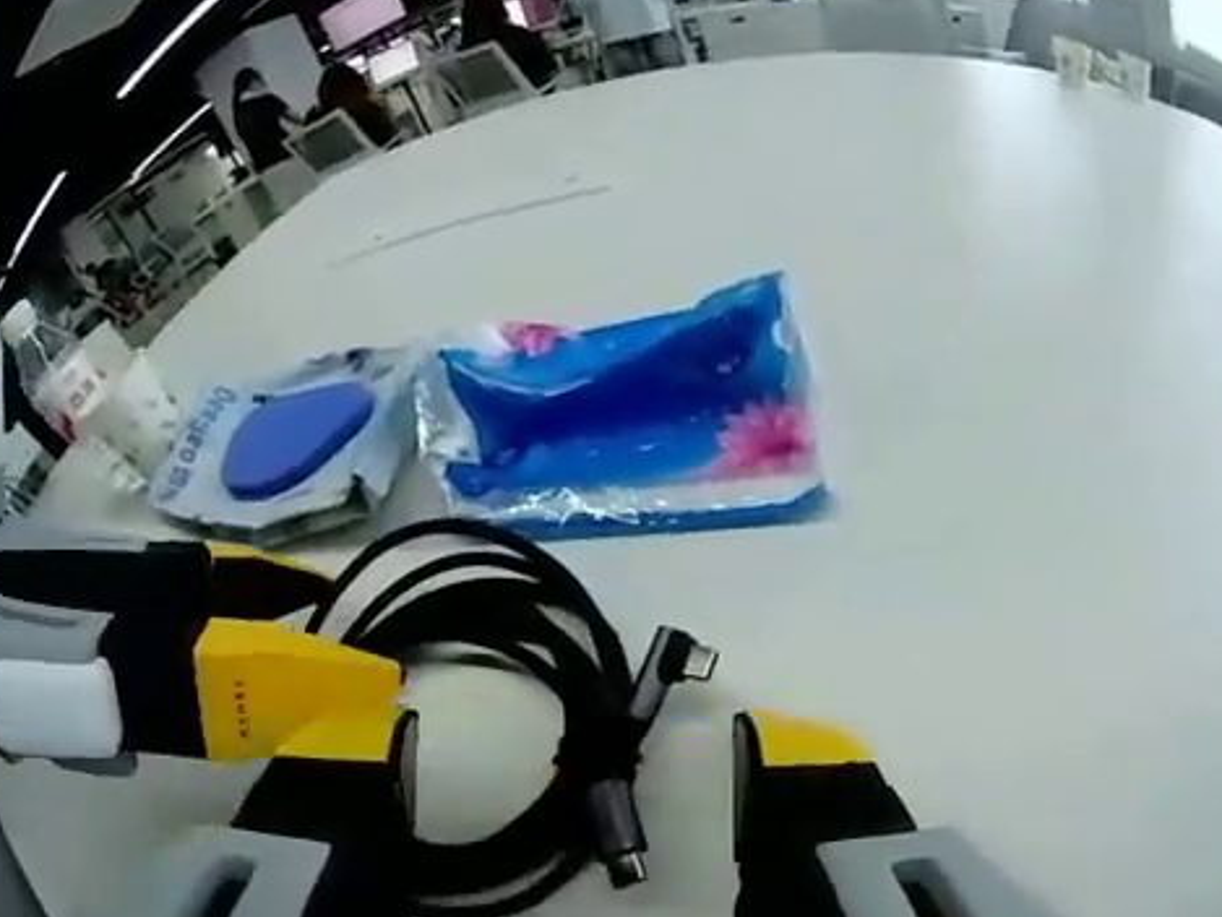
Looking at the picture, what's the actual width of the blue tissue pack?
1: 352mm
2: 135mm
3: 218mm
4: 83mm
2

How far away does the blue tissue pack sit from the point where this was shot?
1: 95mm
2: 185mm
2

